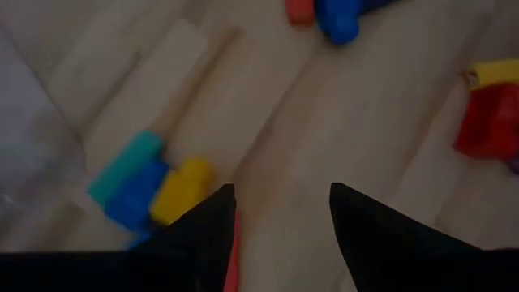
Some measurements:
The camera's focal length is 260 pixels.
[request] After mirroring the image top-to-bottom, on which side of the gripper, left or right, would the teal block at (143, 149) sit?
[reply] Left
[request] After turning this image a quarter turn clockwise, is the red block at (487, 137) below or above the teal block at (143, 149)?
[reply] Below
